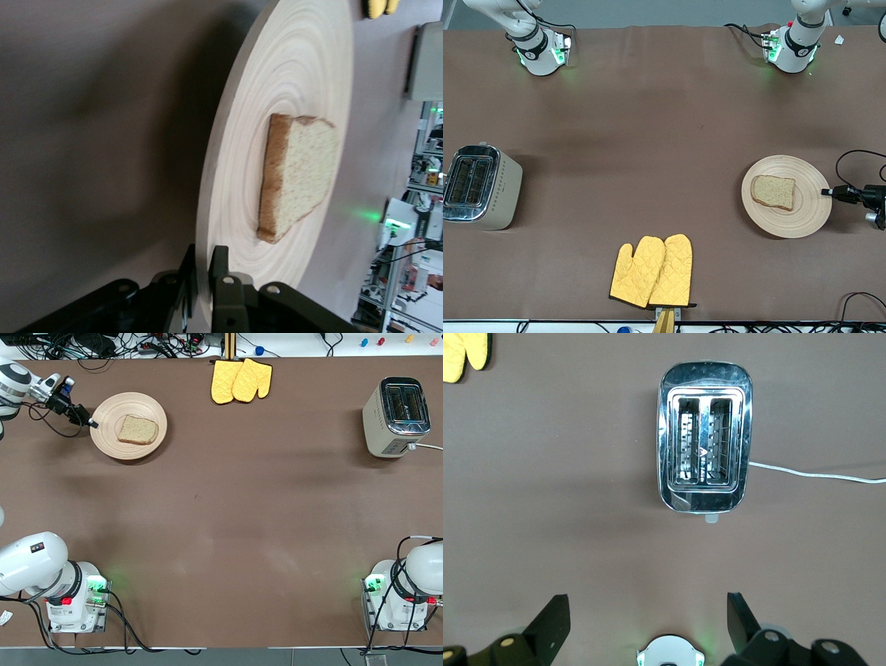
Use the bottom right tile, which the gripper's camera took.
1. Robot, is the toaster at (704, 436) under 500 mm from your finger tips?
yes
